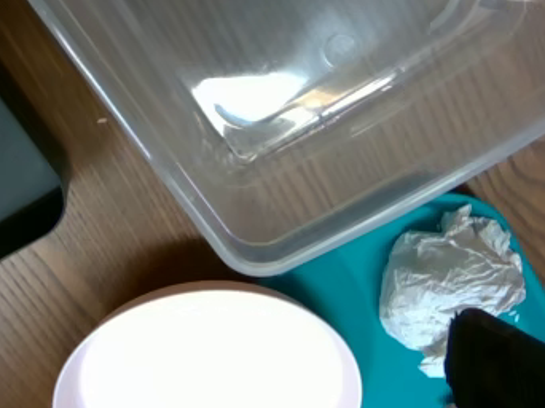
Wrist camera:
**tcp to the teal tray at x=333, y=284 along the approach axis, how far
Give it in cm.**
Approx. 18.0 cm.

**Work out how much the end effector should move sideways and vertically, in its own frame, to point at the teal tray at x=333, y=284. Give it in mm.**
Shift 82 mm to the right and 147 mm down.

